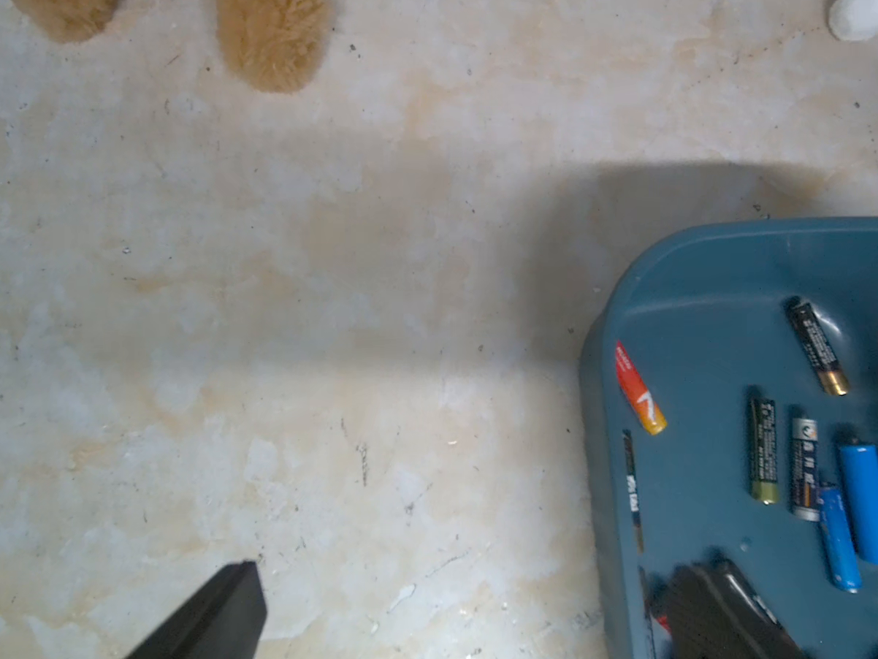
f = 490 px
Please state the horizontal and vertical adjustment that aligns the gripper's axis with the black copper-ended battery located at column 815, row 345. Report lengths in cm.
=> 16.2 centimetres to the right, 3.4 centimetres down
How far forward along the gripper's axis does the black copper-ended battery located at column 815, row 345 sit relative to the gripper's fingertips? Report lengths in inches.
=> About 5.6 inches
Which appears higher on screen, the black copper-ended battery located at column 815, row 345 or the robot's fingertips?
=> The black copper-ended battery located at column 815, row 345
